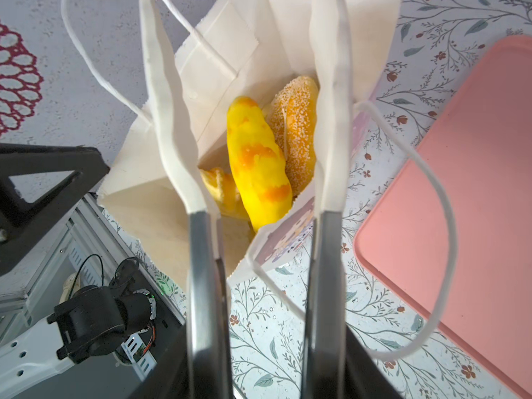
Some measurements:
The z-distance from the camera to the pink tray near (x=514, y=146) is 0.317 metres.
The side-to-side move that centers the gripper on the pink tray near (x=514, y=146) is 0.337 metres right.
